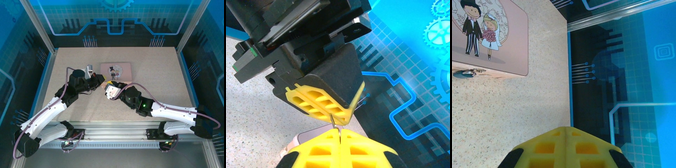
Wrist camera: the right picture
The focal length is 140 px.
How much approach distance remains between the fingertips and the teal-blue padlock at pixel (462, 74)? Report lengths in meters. 0.164 m
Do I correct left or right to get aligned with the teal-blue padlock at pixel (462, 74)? left
